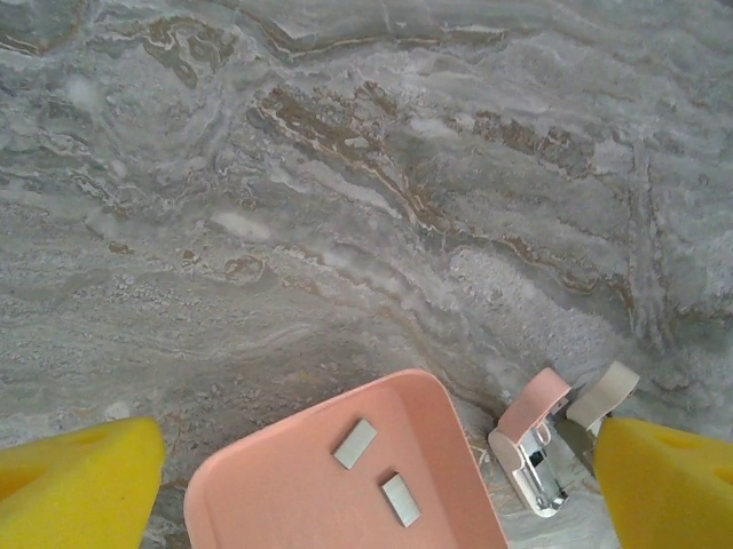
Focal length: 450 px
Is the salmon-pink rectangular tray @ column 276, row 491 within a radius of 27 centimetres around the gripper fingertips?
Yes.
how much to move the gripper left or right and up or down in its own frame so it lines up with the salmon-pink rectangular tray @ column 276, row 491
5.1 centimetres to the left, 12.7 centimetres down.
